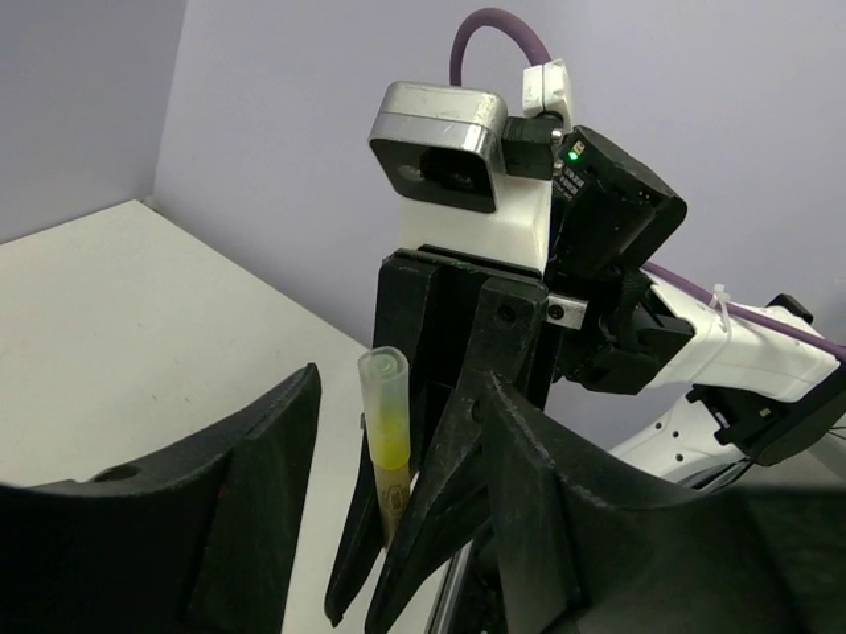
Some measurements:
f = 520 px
Q1. To get my fingers lined up with the yellow pen at (384, 366), which way and how far do I move sideways? Measure in centimetres. Return JSON. Count right as positive.
A1. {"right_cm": -0.4}

